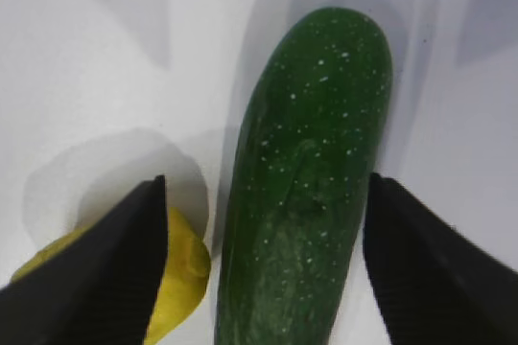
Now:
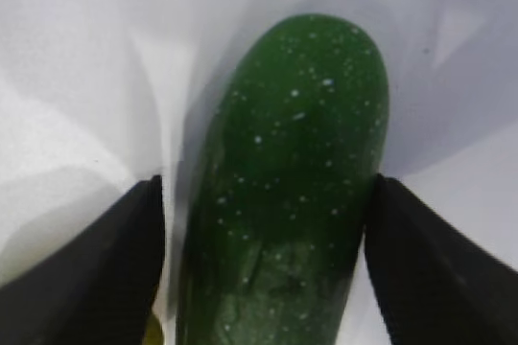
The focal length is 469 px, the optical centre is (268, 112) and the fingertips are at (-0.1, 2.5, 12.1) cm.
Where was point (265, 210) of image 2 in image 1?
[297, 149]
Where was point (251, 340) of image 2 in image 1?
[284, 251]
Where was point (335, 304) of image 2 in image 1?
[348, 227]
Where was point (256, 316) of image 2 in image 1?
[288, 232]
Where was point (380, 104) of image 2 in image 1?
[384, 74]
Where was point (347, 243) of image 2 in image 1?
[358, 179]
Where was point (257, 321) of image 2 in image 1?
[289, 236]
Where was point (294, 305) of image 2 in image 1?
[317, 224]
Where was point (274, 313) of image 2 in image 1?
[302, 230]
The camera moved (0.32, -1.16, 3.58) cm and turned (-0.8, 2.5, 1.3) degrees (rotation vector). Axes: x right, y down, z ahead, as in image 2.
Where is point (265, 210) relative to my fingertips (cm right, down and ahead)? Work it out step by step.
Match in image 1: (297, 149)
Lens distortion: small
With the camera's turn undone = (297, 149) rotated by (0.8, -2.5, -1.3) degrees = (277, 142)
Disparity in y = 142 - 210 = -68 px
Pixels from centre = 142 - 112 = 30 px
Depth = (focal length · move down - pixels from centre · move ahead) / disparity = (469 · (-1.16) - 30 · 3.58) / (-68) = (-544.04 - 107.4) / (-68) = -651.44 / (-68) = 9.6 cm
Right of the camera = (x - centre x) · depth / focal length = (265 - 268) · 9.6 / 469 = -0.1 cm
Down from the camera = (y - centre y) · depth / focal length = (210 - 112) · 9.6 / 469 = 2.0 cm
From the fingertips = (right, down, depth) - fingertips = (-0.1, 2.0, 9.6) - (-0.1, 2.5, 12.1) = (0.0, -0.5, -2.5) cm
Between the fingers? maybe
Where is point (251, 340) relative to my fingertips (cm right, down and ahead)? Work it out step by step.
Match in image 1: (284, 251)
Lens distortion: small
With the camera's turn undone = (284, 251) rotated by (0.8, -2.5, -1.3) degrees = (267, 244)
Disparity in y = 244 - 340 = -96 px
Pixels from centre = 244 - 112 = 132 px
Depth = (focal length · move down - pixels from centre · move ahead) / disparity = (469 · (-1.16) - 132 · 3.58) / (-96) = (-544.04 - 472.56) / (-96) = -1016.6 / (-96) = 10.6 cm
Right of the camera = (x - centre x) · depth / focal length = (251 - 268) · 10.6 / 469 = -0.4 cm
Down from the camera = (y - centre y) · depth / focal length = (340 - 112) · 10.6 / 469 = 5.2 cm
From the fingertips = (right, down, depth) - fingertips = (-0.4, 5.2, 10.6) - (-0.1, 2.5, 12.1) = (-0.3, 2.7, -1.5) cm
Between the fingers? maybe
